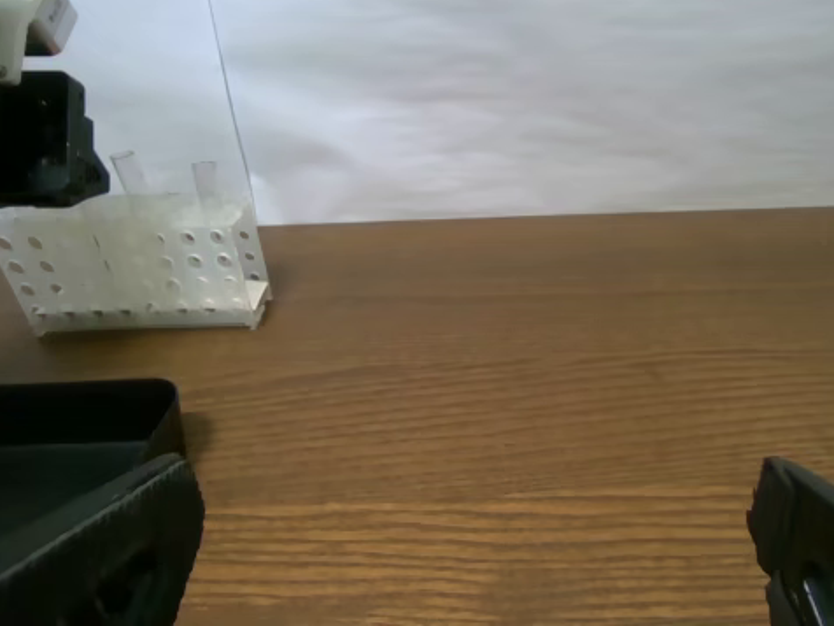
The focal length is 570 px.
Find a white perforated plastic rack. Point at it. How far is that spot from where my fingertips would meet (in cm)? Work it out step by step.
Where the fingertips would meet: pixel (479, 486), depth: about 9.8 cm
White perforated plastic rack: pixel (135, 260), depth: about 42.9 cm
Forward = object depth - fingertip depth = 42.9 - 9.8 = 33.1 cm
Right of the fingertips: about -25.8 cm
Down from the fingertips: about -7.1 cm
Distance = sqrt(forward^2 + right^2 + down^2) = sqrt(33.1^2 + (-25.8)^2 + (-7.1)^2) = 42.6 cm
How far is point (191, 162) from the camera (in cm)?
58.5
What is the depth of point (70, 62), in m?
0.528
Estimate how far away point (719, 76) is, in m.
0.563
